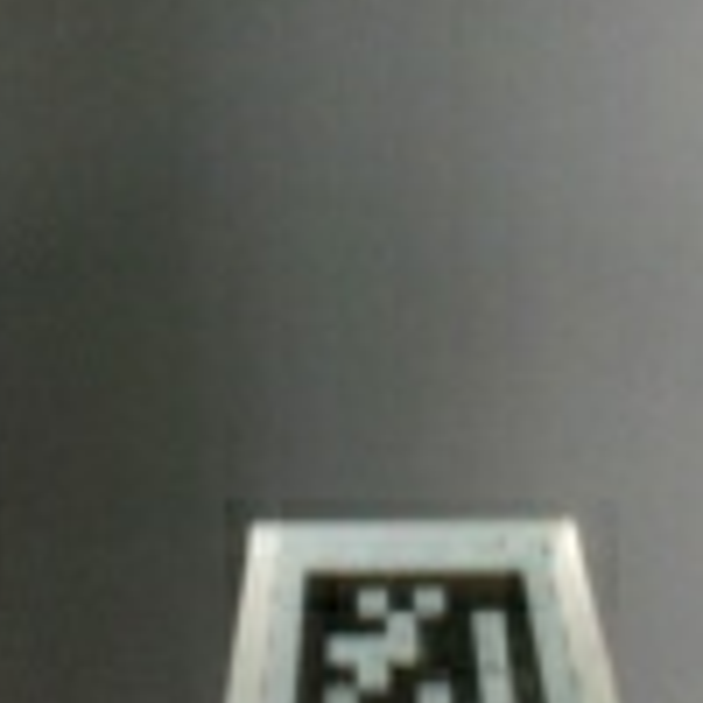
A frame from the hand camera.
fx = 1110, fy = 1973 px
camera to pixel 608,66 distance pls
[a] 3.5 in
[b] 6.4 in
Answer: b
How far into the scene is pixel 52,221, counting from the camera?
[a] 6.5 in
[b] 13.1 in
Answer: a
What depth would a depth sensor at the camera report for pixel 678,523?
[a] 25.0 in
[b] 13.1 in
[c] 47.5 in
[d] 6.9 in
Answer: d
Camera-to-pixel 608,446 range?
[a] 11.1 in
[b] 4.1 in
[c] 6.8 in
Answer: c
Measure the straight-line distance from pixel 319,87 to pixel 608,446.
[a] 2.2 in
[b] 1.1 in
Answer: a
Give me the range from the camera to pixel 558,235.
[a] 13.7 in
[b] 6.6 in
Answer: b
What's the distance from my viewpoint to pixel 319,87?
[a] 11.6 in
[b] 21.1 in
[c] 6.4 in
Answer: c
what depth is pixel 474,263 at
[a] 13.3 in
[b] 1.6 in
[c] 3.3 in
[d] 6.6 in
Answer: d
